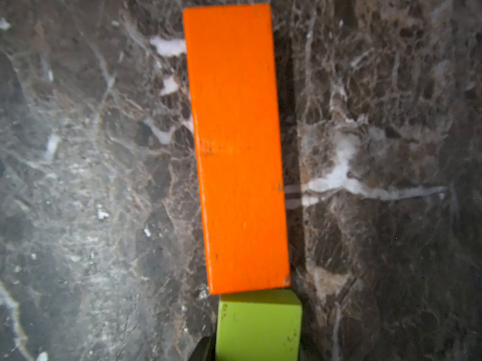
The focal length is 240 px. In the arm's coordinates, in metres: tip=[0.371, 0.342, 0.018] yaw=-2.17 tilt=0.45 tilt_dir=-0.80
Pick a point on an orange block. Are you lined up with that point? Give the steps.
Orange block: pixel (237, 147)
Spot straight below the gripper: (253, 346)
Error right in the image ≈ -0.007 m
Error up in the image ≈ 0.070 m
Image right, in the arm's axes = (cos(yaw), sin(yaw)) = (cos(-2.17), sin(-2.17)) = (-0.564, -0.826)
Image up, in the arm's axes = (-sin(yaw), cos(yaw)) = (0.826, -0.564)
Move = error right × image right + error up × image up = -0.007 × (-0.564, -0.826) + 0.070 × (0.826, -0.564) = (0.062, -0.034) m
Goal = tip + move = (0.371, 0.342) + (0.062, -0.034) = (0.433, 0.308) m
Distance to move = √(0.062² + (-0.034)²) = 0.071 m
Lined up (within 0.02 m)? 0.071 ≥ 0.02, so no
